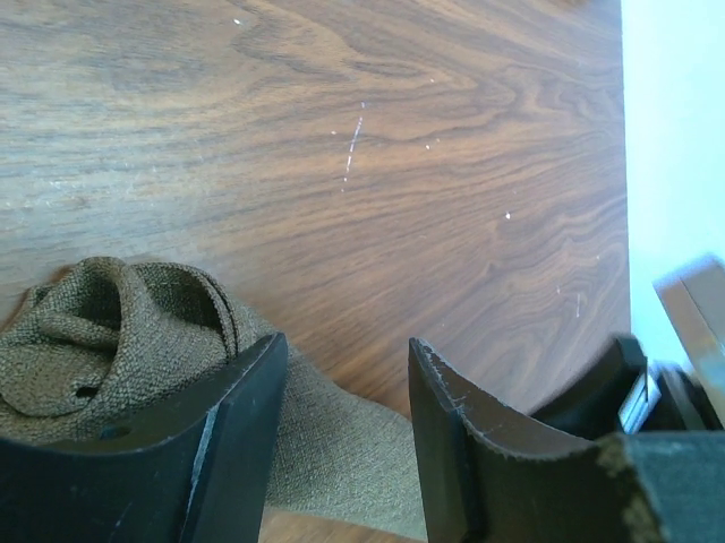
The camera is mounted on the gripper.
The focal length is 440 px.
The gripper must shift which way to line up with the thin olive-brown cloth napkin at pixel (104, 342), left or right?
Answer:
left
